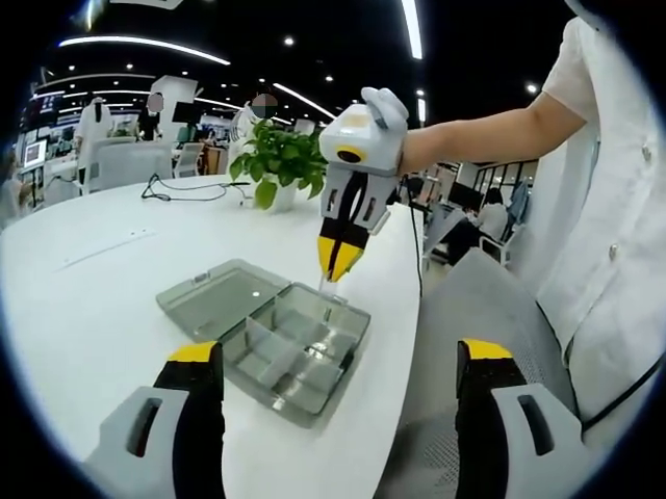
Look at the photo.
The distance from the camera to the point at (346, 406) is 19cm.
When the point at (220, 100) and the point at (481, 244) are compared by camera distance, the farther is the point at (220, 100).
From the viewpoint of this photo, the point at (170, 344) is 18cm away.
